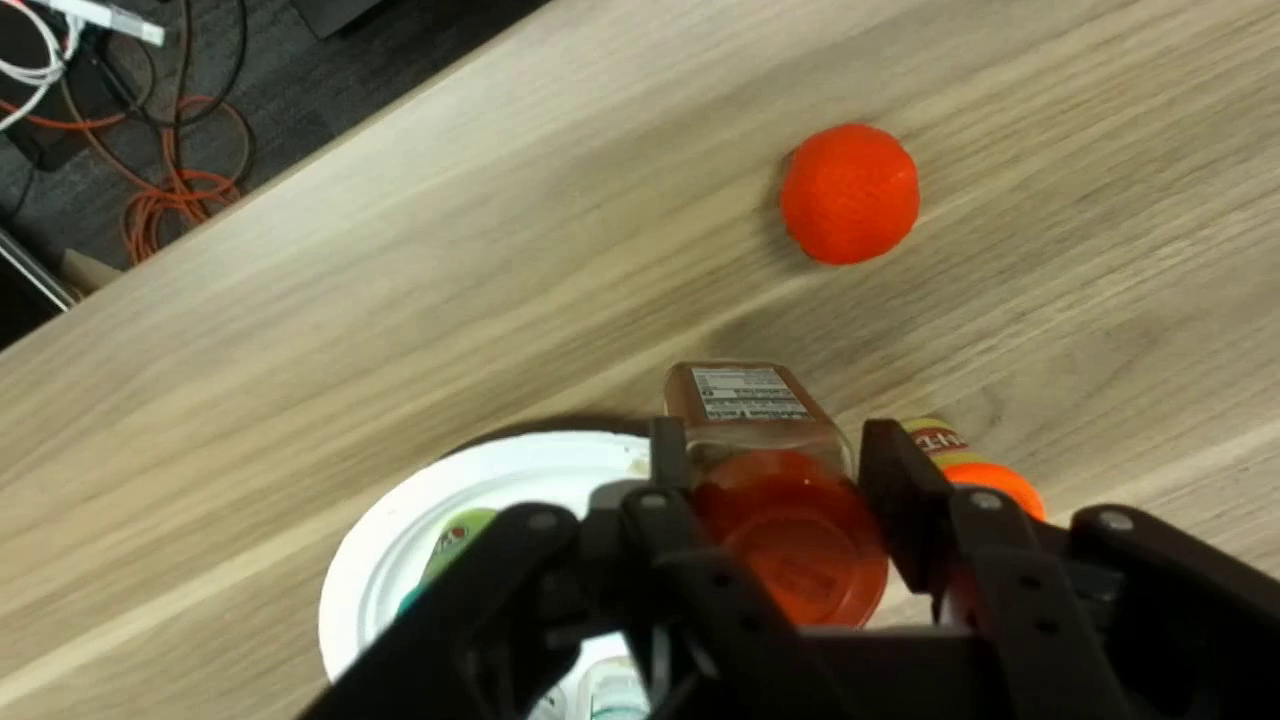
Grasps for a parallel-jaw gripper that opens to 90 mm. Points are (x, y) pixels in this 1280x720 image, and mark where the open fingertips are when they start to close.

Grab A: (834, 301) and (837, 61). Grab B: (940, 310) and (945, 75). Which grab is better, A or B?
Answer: A

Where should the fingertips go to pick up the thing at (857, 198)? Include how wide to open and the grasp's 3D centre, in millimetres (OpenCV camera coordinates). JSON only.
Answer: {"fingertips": [[781, 268], [898, 100]], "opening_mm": 67, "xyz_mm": [68, -62, 255]}

